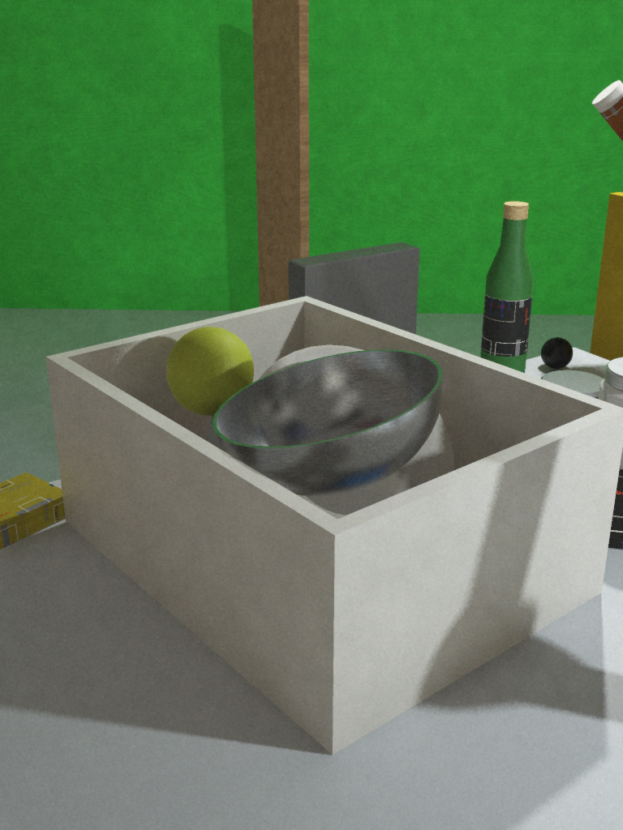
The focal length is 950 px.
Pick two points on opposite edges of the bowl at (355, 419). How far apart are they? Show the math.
Real size ~ 15.9 cm
Edge pixels: (227, 452), (441, 398)
Size in pixels = sqrt((441 - 227)**2 + (452 - 398)**2) = 221 px
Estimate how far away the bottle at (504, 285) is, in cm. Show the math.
Real size ~ 5.8 cm
Edge pixels: (486, 284), (532, 288)
Size in pixels = sqrt((532 - 486)**2 + (288 - 284)**2) = 46 px
Distance = focal length * real size / size in pixels = 950 * 5.8 / 46 = 119.8 cm
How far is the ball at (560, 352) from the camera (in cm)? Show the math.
Real size ~ 4.1 cm
Edge pixels: (541, 352), (573, 352)
Size in pixels = 573 - 541 = 32 px
Distance = focal length * real size / size in pixels = 950 * 4.1 / 32 = 121.7 cm
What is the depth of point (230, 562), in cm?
67.9
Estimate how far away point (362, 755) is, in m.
0.636
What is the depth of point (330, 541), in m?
0.573
